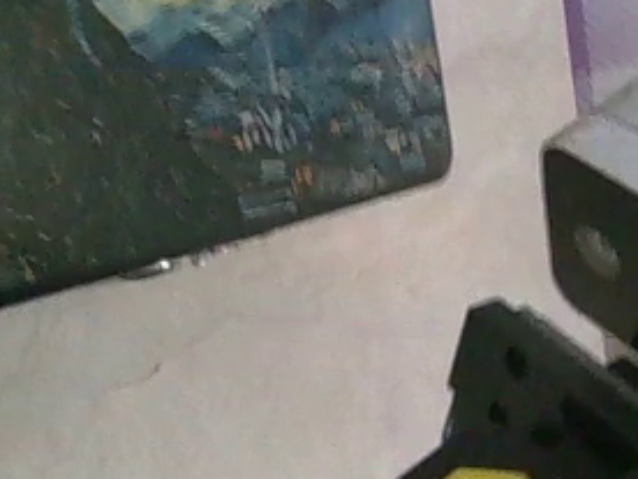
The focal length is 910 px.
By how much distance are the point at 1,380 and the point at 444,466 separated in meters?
0.182

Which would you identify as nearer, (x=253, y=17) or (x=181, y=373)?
(x=253, y=17)

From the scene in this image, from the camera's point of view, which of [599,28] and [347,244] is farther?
[599,28]

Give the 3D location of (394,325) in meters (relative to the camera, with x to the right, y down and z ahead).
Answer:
(0.040, 0.045, 0.477)

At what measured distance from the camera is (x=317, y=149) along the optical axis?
295mm

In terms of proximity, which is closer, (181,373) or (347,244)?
(181,373)

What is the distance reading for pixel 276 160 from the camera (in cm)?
27.9

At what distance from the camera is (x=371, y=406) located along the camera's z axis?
458mm

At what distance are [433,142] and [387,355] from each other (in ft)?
0.506

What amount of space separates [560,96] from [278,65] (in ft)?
1.420

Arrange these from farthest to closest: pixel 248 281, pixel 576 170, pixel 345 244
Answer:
pixel 345 244
pixel 248 281
pixel 576 170

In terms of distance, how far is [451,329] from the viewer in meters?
0.524

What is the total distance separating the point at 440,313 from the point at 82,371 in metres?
0.246

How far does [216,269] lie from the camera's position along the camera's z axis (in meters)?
0.377

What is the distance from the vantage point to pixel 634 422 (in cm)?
17.0

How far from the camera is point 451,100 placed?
1.767 ft

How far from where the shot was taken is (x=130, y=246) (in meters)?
0.233

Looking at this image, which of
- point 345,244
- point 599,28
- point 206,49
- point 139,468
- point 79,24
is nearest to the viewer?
point 79,24

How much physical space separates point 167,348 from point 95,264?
0.135 metres

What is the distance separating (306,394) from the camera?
418 mm

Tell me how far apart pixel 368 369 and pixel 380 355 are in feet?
0.039

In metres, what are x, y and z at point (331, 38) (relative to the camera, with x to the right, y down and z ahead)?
(0.005, -0.067, 0.305)

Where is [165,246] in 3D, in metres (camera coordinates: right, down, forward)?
(-0.040, 0.002, 0.242)
